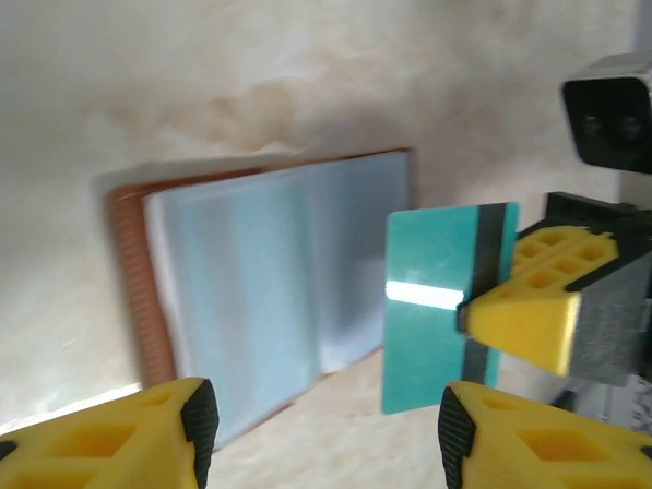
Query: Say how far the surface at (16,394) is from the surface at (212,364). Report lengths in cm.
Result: About 5.8 cm.
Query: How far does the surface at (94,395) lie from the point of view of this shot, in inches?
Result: About 5.4 in.
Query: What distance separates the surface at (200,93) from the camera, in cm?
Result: About 15.0 cm.
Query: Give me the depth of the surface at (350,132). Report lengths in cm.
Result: About 20.4 cm.
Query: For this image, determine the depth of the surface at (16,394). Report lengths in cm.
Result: About 12.1 cm.
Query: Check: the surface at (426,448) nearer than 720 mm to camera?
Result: Yes.
